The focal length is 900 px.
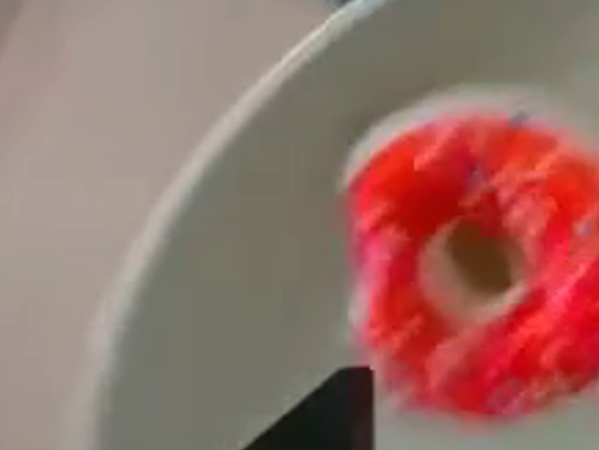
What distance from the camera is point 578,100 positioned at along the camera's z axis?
0.134 meters

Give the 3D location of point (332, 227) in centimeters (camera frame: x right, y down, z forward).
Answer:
(0.6, 0.0, 14.0)

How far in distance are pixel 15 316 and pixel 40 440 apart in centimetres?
2.2

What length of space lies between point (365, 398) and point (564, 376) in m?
0.045

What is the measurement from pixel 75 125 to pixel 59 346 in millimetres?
36

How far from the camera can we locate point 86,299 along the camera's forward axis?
14.9 cm

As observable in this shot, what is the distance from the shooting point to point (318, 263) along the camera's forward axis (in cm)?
14.1

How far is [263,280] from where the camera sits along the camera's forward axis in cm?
14.2

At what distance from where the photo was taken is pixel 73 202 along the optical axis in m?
0.145

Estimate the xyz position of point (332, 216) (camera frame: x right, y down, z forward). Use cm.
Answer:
(0.6, -0.1, 13.9)

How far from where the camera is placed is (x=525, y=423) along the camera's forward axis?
14.7 centimetres

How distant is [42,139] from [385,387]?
0.216 feet

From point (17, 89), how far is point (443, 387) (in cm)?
7.7

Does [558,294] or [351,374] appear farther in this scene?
[558,294]

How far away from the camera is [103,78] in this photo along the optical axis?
0.140 metres

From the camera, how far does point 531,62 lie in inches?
5.19

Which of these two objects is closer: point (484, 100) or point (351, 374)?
point (351, 374)

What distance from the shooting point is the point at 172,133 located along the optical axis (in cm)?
14.2

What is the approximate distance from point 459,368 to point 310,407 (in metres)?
0.042

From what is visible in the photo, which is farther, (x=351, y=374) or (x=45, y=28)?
(x=45, y=28)

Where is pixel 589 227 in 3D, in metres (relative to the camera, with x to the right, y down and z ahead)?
(0.041, 0.000, 0.123)
